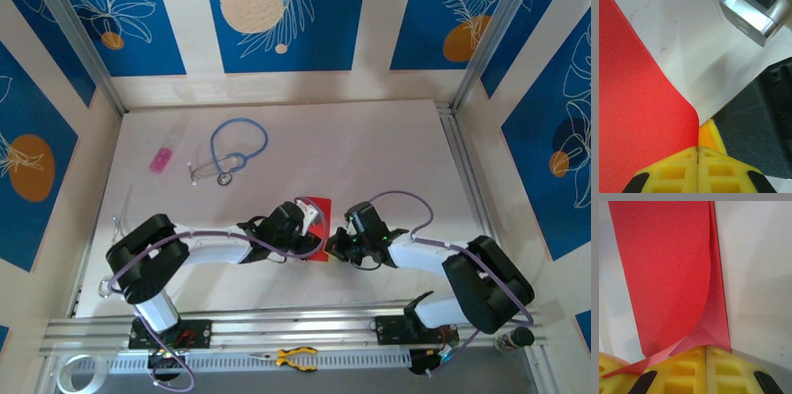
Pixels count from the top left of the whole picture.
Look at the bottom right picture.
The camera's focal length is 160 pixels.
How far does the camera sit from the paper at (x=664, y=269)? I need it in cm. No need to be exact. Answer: It's roughly 11 cm from the lens.
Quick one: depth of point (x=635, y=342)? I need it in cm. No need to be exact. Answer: I'd estimate 21 cm.
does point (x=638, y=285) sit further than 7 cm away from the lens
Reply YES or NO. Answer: YES
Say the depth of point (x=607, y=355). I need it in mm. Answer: Looks like 87 mm.
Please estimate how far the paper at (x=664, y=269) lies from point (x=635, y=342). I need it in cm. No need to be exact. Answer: About 14 cm, straight-line.
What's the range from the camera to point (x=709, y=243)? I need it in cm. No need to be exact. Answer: I'd say 8 cm.
